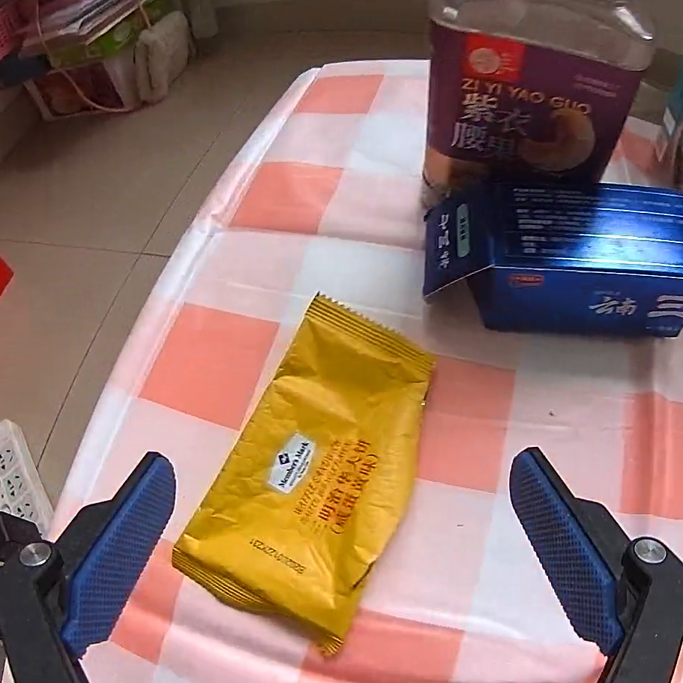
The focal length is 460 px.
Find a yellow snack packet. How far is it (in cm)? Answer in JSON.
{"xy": [322, 468], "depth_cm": 17.6}
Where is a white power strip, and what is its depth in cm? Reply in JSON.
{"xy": [12, 476], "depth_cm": 42.9}
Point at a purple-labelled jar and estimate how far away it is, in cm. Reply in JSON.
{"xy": [533, 56], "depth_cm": 14.4}
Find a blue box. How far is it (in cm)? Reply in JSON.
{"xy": [585, 265], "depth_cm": 16.8}
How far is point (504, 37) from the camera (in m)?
0.14
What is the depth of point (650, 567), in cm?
6.0
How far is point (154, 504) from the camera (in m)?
0.09
